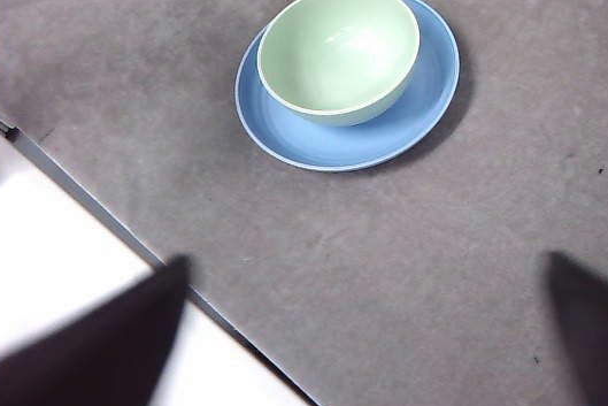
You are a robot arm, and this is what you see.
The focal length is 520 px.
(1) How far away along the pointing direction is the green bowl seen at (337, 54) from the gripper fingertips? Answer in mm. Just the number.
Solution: 368
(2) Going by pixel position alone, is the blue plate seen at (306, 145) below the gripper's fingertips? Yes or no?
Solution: no
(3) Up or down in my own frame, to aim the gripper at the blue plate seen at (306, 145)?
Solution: down
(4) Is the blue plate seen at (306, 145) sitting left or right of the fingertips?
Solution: left
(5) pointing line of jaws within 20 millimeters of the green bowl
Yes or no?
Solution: no
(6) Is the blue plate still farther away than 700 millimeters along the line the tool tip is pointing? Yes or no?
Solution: no
